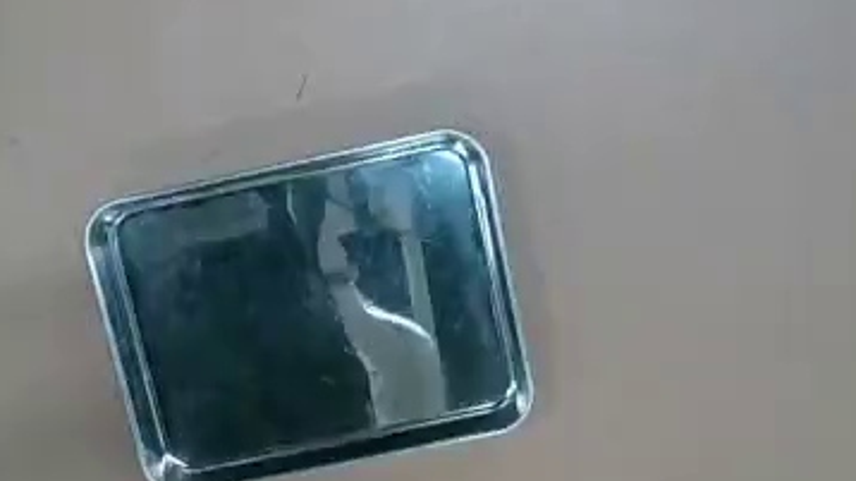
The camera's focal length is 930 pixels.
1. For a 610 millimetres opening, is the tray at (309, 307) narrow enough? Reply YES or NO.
YES
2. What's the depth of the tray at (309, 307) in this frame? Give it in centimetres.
61.1
